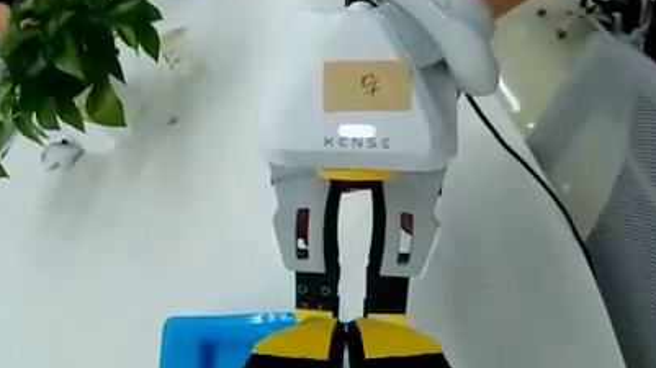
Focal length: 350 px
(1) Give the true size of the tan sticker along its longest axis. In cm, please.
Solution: I'd put the tan sticker at 2.5cm.
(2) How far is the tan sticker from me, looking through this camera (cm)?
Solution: Around 9.9cm.
